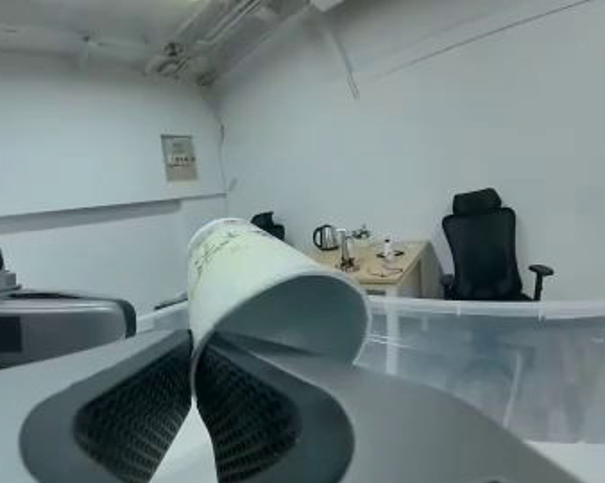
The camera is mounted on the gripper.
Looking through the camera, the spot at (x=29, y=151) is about 53 inches away.
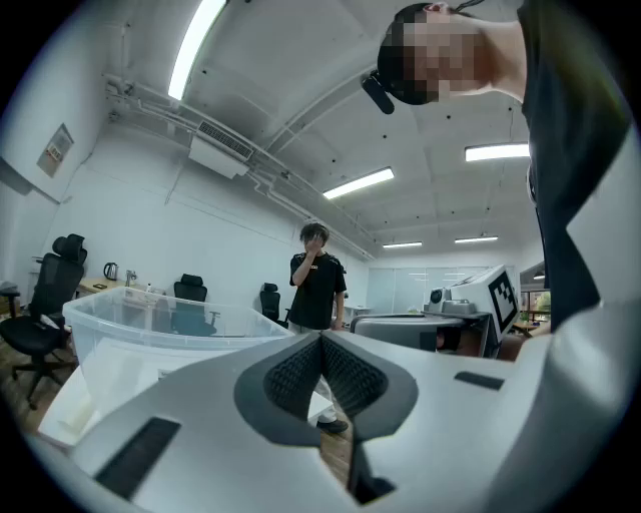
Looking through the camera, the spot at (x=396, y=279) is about 205 inches away.
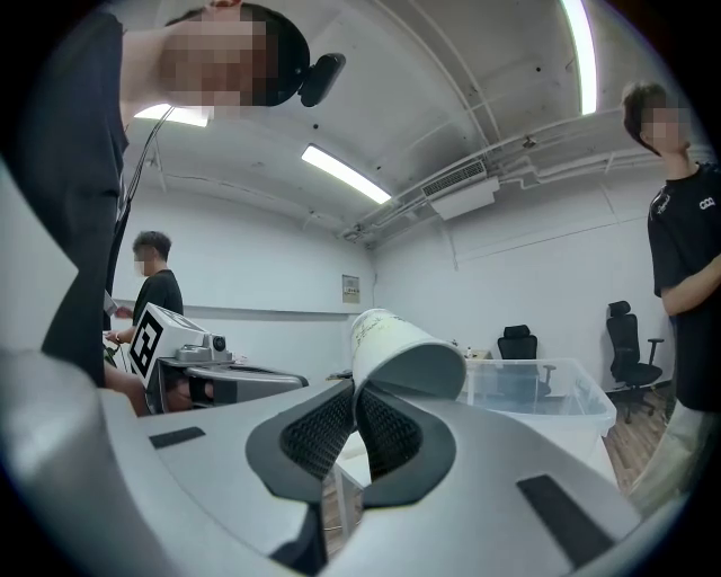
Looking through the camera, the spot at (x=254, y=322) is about 82 inches away.
